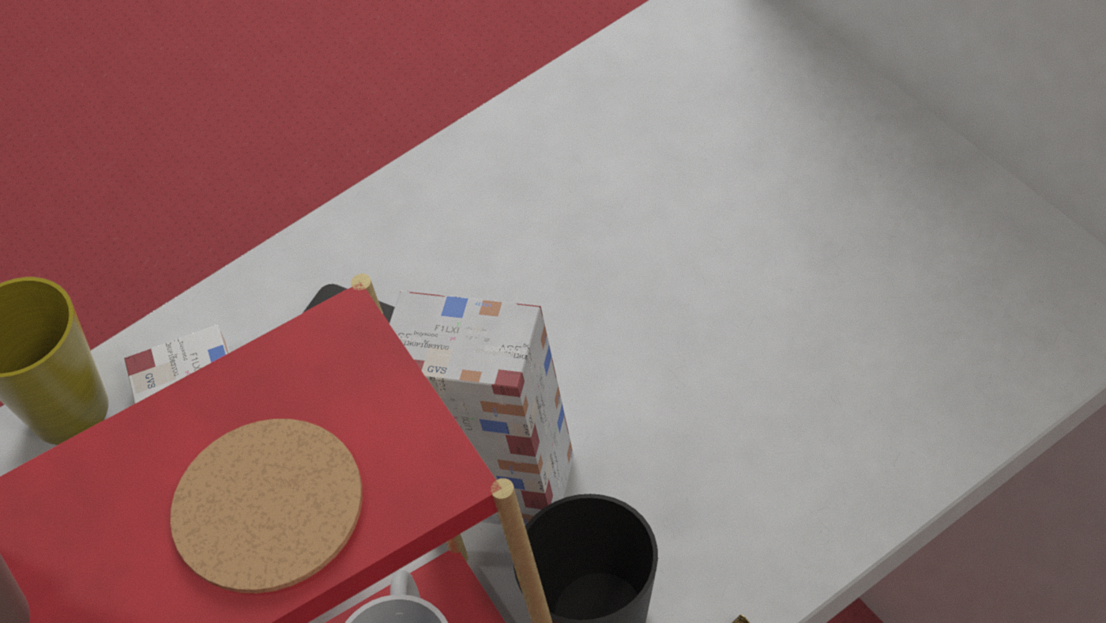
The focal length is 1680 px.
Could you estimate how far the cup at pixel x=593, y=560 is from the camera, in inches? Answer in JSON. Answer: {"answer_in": 44.2}
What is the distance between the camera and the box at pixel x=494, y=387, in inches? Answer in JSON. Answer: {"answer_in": 40.0}
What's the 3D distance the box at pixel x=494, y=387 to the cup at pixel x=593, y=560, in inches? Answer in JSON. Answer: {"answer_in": 6.8}
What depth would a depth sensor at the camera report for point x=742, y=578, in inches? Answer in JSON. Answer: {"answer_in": 44.1}
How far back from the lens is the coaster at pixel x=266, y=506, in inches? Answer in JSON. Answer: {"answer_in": 32.3}
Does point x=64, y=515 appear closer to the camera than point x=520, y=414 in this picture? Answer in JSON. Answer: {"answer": true}
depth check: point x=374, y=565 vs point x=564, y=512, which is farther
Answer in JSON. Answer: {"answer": "point x=564, y=512"}
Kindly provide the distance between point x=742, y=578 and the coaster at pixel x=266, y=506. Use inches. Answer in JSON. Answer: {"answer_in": 16.2}
